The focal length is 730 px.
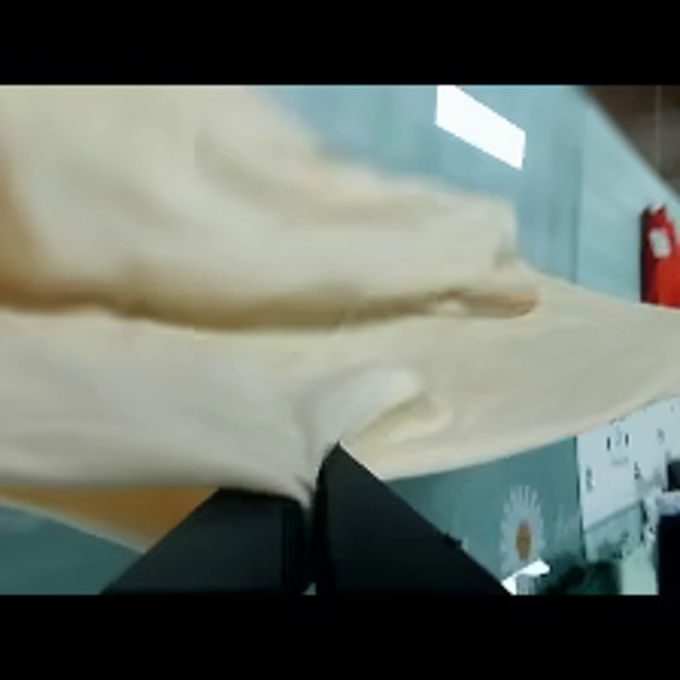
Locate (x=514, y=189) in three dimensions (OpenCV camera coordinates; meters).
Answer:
(0.183, -0.151, 0.677)

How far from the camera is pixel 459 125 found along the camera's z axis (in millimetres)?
603

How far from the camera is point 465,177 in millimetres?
610

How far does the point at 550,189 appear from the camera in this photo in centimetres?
74.2

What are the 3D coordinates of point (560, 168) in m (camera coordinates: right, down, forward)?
(0.254, -0.192, 0.763)

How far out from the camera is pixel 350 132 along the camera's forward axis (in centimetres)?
49.2

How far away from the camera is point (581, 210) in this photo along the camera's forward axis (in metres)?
0.806

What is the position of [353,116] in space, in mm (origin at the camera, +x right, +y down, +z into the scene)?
(25, -160, 494)

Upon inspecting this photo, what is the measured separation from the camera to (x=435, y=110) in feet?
1.885

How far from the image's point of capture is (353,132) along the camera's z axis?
0.494 meters

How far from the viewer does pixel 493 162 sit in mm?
647

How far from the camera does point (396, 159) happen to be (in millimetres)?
532
